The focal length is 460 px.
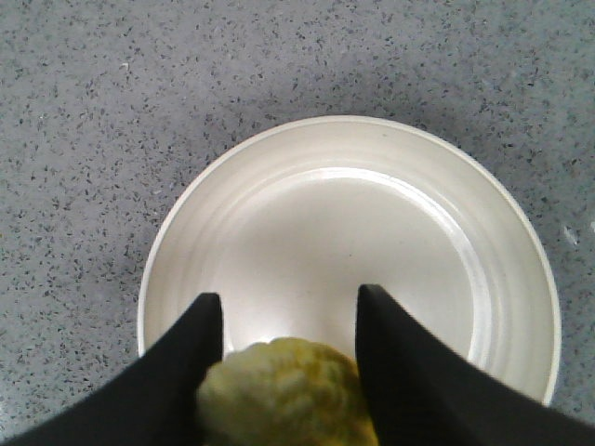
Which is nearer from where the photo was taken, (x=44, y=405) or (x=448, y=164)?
(x=448, y=164)

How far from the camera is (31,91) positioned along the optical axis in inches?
10.64

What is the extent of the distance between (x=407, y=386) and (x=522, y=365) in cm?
17.4

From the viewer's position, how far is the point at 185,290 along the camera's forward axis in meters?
0.237

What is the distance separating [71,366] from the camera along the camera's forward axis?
252 mm

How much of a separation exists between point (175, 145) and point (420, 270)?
0.492 ft

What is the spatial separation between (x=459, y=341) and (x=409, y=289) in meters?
0.035

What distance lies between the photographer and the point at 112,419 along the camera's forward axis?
0.213 ft

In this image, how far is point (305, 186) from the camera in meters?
0.242

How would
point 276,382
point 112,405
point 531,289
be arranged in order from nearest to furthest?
point 112,405 → point 276,382 → point 531,289

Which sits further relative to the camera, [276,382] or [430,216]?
[430,216]

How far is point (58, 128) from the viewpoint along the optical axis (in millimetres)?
267

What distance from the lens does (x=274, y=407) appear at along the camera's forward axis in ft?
0.292

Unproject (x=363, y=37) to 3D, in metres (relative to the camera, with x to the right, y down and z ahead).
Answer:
(0.042, -0.094, 0.261)

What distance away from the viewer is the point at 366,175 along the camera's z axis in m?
0.240

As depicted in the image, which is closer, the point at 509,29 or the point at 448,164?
the point at 448,164

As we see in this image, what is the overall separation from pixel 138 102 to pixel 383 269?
6.53 inches

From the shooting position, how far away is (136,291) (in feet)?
0.832

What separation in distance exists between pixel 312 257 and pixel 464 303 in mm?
80

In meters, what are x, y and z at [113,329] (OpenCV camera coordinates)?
(-0.095, 0.068, 0.252)

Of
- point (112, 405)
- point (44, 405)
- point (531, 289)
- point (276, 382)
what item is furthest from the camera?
point (44, 405)

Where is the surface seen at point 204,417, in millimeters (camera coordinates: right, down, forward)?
(-17, 44, 95)

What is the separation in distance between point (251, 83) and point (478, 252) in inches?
5.95
